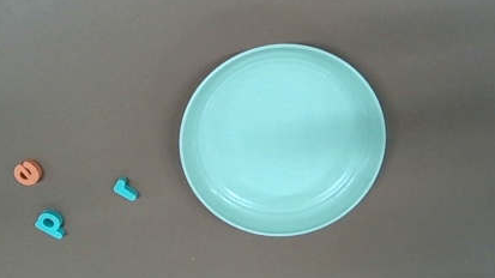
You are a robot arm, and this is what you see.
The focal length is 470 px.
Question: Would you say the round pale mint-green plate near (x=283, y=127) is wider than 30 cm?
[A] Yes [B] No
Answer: B

